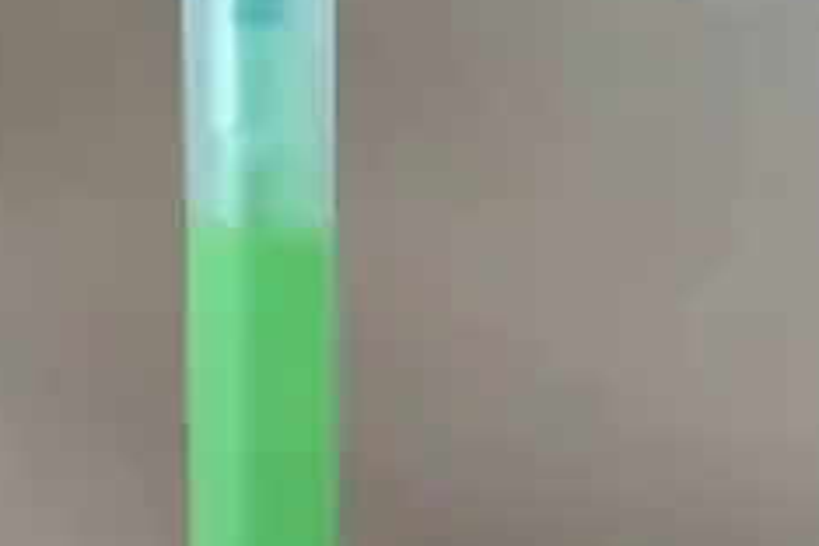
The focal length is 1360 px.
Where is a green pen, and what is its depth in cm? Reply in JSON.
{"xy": [260, 460], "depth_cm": 13.4}
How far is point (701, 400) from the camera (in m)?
0.48
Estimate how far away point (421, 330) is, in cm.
49.4
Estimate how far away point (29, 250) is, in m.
0.51
